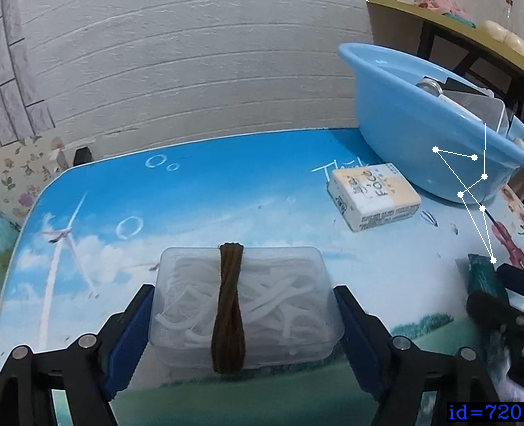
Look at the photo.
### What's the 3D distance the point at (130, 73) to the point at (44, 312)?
around 592 mm

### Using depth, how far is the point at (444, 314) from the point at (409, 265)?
around 45 mm

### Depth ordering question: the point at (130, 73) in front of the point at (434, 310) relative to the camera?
nope

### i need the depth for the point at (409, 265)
around 160 mm

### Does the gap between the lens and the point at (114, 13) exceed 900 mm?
nope

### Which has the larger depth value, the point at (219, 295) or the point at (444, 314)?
the point at (444, 314)

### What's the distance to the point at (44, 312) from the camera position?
around 120 mm

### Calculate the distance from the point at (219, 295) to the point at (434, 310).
around 141 mm

